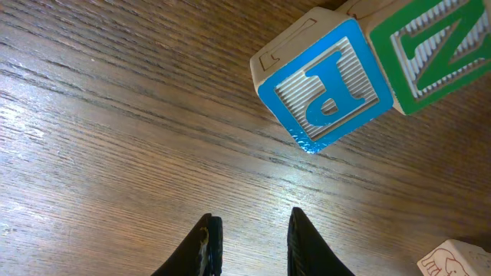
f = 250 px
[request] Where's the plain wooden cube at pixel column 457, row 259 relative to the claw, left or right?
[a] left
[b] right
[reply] [b]
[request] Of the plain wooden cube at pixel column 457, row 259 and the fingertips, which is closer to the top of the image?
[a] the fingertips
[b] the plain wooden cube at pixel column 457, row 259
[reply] [a]
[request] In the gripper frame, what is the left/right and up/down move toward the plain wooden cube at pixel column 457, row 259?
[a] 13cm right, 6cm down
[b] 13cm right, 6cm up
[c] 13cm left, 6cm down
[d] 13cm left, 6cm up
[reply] [a]
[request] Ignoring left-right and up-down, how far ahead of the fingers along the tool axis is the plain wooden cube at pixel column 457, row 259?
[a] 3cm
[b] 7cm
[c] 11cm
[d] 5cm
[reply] [a]
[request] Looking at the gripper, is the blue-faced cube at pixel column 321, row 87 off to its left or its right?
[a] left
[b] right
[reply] [b]
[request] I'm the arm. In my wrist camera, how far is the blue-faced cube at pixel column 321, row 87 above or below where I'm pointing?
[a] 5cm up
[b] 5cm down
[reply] [a]
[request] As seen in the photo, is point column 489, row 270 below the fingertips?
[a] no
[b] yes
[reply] [b]
